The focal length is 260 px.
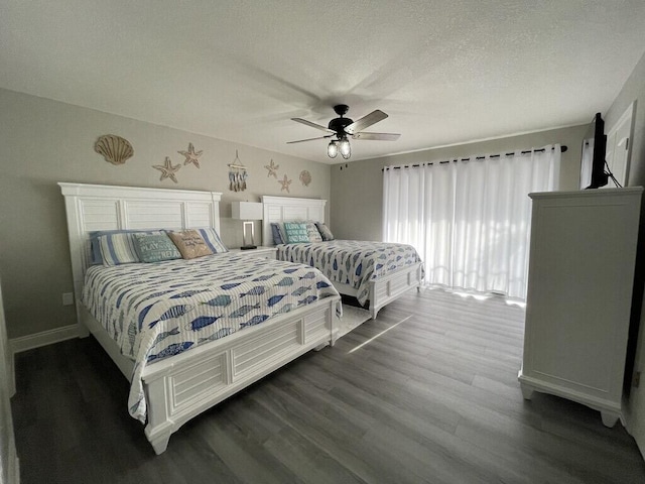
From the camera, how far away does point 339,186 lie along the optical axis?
5746 mm

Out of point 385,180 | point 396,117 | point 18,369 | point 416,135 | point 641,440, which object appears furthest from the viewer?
point 385,180

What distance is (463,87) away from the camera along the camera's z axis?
7.59 ft

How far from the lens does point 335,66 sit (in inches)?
78.0

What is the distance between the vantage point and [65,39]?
1.69 metres

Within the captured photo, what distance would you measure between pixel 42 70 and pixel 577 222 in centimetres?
389

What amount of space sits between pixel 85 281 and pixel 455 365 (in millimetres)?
3521

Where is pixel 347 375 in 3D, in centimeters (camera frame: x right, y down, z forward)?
(19, 104, 206)

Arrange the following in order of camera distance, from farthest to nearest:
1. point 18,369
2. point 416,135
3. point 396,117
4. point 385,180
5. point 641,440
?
point 385,180 → point 416,135 → point 396,117 → point 18,369 → point 641,440

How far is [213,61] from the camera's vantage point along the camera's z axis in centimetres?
193

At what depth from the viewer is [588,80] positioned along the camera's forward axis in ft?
7.20

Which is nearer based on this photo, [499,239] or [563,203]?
[563,203]

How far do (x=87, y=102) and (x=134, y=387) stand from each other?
288 cm

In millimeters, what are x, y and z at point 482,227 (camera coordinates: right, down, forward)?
(2411, -221, 3998)

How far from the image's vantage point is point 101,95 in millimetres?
2480

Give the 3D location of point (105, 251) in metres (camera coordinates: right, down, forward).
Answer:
(-2.11, 0.09, 2.57)

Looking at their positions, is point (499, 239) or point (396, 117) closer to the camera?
point (396, 117)

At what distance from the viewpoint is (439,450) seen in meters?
1.40

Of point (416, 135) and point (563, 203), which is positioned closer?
point (563, 203)

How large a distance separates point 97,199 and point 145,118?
1070 millimetres

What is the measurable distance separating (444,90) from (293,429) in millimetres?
2877

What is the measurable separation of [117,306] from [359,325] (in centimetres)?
223

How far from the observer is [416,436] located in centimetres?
149
